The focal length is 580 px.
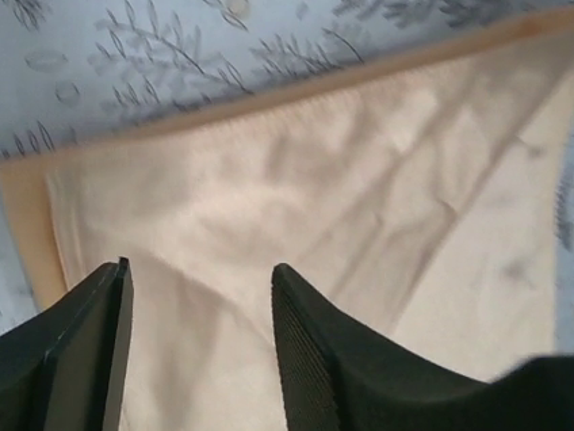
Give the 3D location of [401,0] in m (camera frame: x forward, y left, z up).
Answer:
(0.220, -0.042, 0.080)

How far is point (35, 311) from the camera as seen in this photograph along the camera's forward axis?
0.590 ft

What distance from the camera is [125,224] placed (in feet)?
0.608

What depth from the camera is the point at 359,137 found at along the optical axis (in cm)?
21.9

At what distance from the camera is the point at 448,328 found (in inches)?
11.45

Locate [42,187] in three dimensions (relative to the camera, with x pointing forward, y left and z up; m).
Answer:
(0.168, 0.074, 0.008)

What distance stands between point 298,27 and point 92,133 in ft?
0.261

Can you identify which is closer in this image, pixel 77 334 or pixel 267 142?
pixel 77 334

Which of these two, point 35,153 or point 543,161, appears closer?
point 35,153

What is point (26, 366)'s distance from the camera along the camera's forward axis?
76mm

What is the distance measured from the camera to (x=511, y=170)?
278 millimetres

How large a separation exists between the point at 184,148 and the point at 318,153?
0.168 feet

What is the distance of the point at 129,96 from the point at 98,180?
0.028 metres

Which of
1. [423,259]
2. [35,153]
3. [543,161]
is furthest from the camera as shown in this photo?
[543,161]

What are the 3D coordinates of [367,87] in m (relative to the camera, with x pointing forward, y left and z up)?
(0.210, -0.028, 0.045)

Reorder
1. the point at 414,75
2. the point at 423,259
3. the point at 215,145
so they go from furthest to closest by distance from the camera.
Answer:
the point at 423,259 → the point at 414,75 → the point at 215,145

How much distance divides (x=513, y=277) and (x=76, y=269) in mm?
217

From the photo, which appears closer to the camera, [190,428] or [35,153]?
[35,153]

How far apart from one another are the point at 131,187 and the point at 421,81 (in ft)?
0.371

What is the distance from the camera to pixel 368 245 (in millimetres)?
246

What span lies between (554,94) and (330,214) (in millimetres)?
121

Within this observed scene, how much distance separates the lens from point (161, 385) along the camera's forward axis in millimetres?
211

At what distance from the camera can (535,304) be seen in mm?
323
